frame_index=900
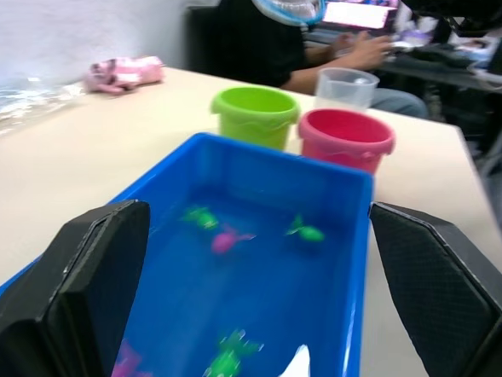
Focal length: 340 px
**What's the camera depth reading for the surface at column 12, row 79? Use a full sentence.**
The surface at column 12, row 79 sits 61.9 centimetres from the camera.

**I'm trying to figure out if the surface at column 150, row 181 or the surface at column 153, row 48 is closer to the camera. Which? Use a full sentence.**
Checking the surface at column 150, row 181 against the surface at column 153, row 48, the one with less depth is the surface at column 150, row 181.

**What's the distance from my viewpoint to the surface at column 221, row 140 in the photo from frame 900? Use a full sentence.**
The surface at column 221, row 140 in the photo from frame 900 is at a depth of 35.8 centimetres.

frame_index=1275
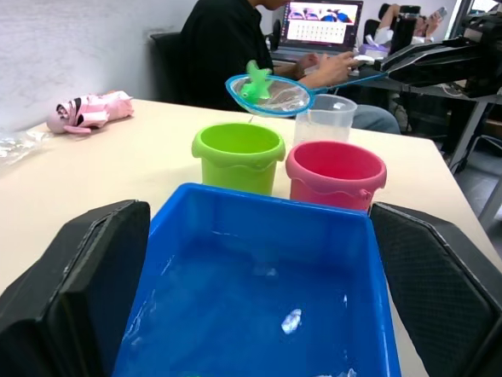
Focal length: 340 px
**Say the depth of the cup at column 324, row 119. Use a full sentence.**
The cup at column 324, row 119 has a depth from the camera of 52.7 centimetres.

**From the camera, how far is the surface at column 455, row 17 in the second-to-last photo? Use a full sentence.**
The surface at column 455, row 17 in the second-to-last photo sits 29.6 centimetres from the camera.

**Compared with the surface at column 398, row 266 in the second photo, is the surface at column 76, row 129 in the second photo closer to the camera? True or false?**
False.

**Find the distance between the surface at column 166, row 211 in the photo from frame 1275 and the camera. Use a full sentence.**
In camera coordinates, the surface at column 166, row 211 in the photo from frame 1275 has a depth of 29.9 centimetres.

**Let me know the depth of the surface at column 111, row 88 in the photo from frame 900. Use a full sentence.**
As far as I can tell, the surface at column 111, row 88 in the photo from frame 900 is 68.4 centimetres from the camera.

